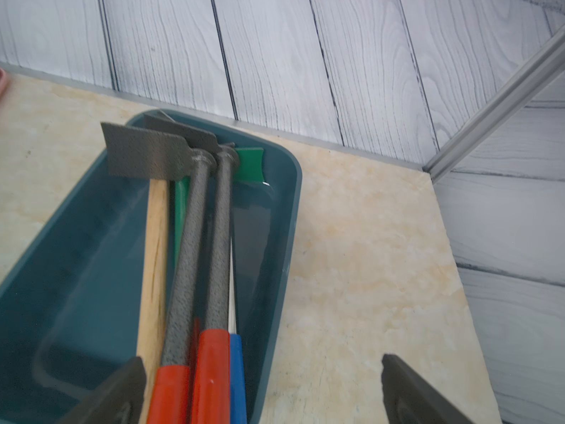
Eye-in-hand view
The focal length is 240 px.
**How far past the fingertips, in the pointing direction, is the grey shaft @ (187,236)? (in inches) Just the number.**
5.6

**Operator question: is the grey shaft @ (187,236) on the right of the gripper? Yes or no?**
no

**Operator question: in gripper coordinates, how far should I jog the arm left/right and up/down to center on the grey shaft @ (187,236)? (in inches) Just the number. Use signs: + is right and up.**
-3.2, -1.3

